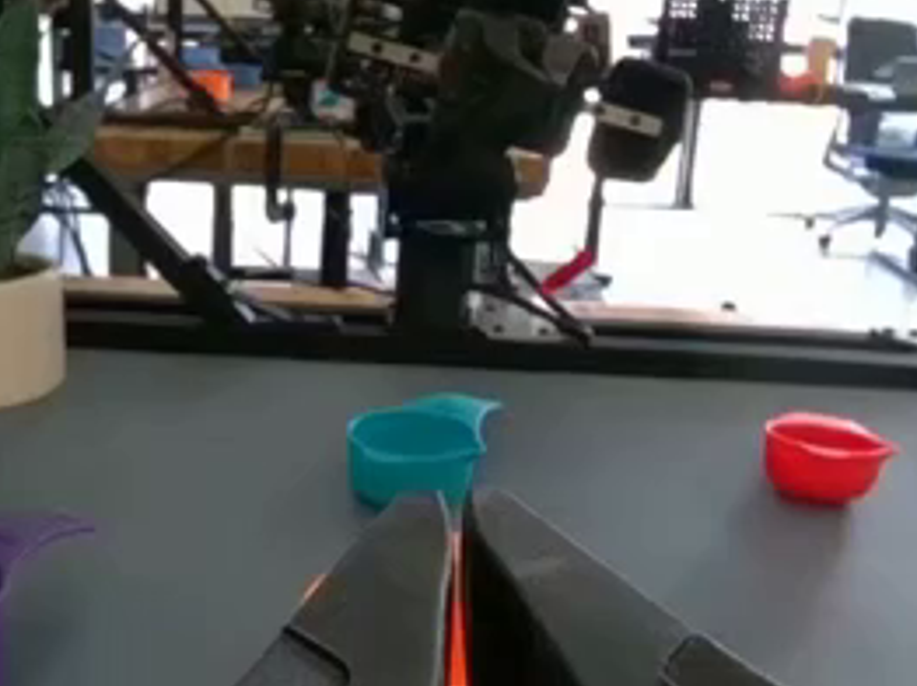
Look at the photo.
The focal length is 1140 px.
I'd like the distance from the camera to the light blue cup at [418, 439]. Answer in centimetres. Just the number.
57.9
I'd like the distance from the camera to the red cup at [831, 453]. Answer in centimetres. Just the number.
56.6
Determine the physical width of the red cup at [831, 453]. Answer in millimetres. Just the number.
53
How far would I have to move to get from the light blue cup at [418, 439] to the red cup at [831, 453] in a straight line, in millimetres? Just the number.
207
